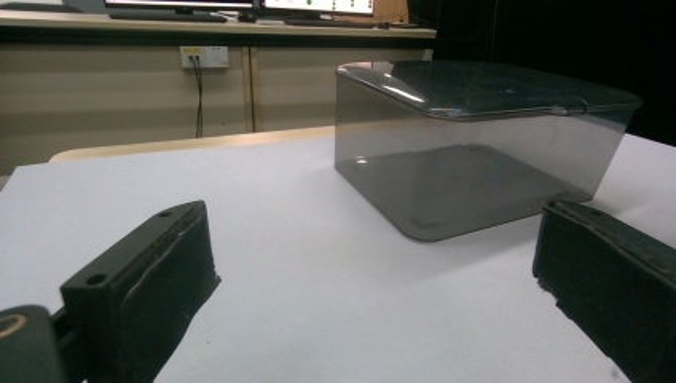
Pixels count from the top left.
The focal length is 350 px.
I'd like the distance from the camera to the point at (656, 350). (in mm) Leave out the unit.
63
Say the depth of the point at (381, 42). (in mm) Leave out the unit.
1245
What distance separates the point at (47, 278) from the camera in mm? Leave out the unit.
205
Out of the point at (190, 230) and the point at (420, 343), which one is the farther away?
point at (420, 343)
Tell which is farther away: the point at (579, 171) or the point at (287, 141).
point at (287, 141)
